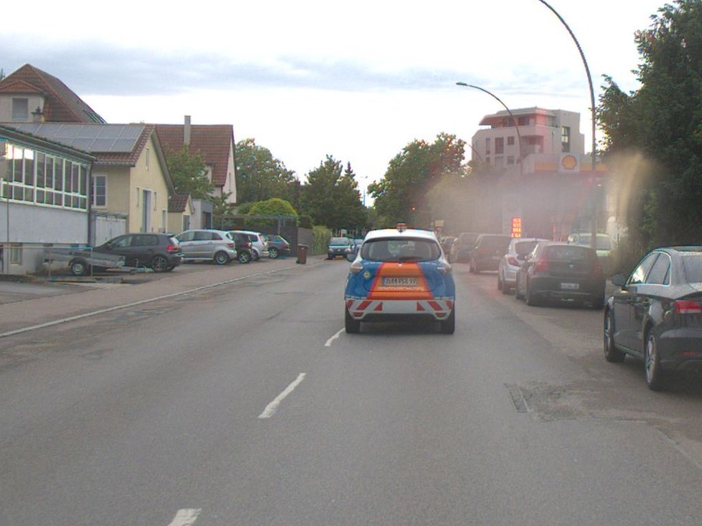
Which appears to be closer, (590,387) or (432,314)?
(590,387)

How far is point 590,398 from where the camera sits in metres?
10.3

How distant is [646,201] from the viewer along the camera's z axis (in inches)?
1192

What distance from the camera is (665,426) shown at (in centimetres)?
872

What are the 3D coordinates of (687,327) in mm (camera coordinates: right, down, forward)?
(3187, 585, 10331)

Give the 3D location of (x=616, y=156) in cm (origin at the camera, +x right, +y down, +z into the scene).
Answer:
(609, -232, 2513)

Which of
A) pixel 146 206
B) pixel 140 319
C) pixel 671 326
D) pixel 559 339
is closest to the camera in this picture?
pixel 671 326

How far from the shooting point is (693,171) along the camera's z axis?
22998 mm

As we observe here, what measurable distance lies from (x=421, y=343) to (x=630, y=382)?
14.8 feet

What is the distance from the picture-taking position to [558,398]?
10302 millimetres

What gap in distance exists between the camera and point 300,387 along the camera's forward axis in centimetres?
1103

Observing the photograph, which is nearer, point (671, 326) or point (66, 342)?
point (671, 326)

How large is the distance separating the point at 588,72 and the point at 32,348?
26.8 meters

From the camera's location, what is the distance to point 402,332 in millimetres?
16829

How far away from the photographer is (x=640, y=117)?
23.6 meters

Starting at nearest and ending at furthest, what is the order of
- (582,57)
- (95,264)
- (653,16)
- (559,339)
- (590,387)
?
(590,387)
(559,339)
(653,16)
(582,57)
(95,264)

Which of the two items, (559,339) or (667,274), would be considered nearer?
(667,274)

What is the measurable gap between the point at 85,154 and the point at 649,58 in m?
26.8

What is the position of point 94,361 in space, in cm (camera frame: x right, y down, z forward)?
(-316, 117, 1416)

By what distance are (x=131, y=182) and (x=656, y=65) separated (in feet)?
109

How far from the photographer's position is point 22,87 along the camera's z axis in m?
74.2

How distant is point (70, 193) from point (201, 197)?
3495cm

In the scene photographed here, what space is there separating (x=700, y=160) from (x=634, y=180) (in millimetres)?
1981
